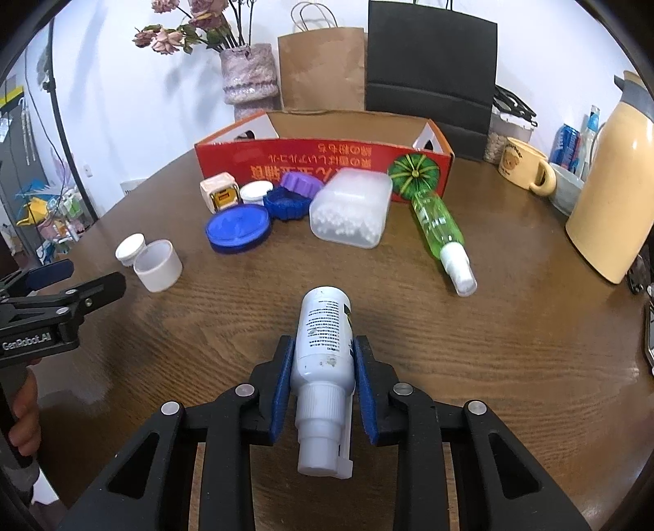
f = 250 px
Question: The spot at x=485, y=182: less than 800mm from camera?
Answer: Yes

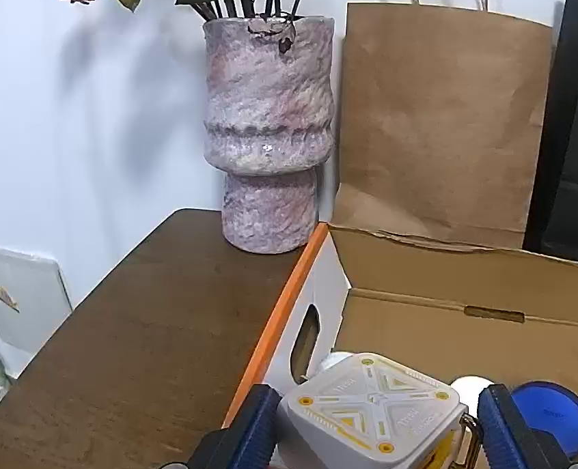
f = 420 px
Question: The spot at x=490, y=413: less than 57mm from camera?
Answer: No

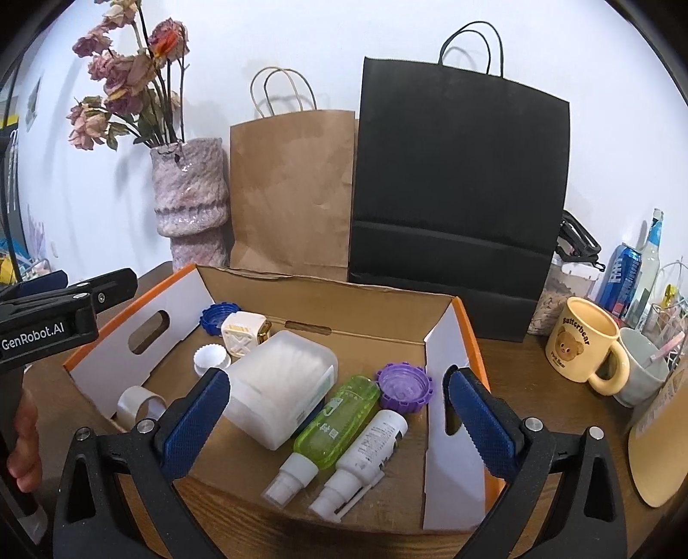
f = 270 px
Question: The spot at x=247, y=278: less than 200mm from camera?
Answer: No

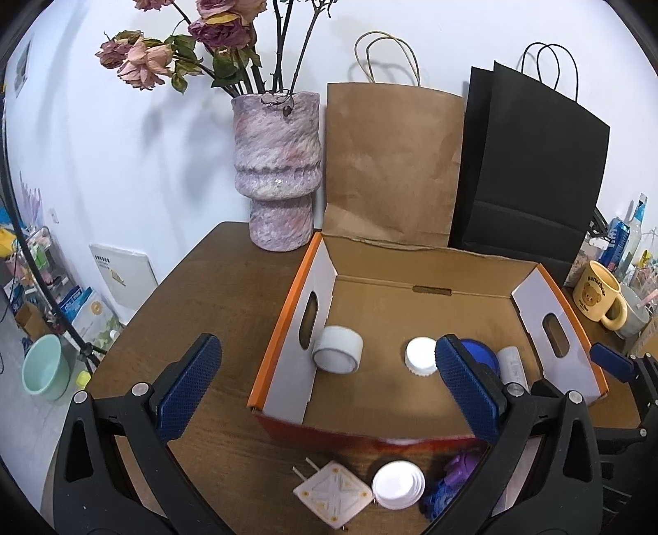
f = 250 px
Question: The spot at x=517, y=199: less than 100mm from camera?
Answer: No

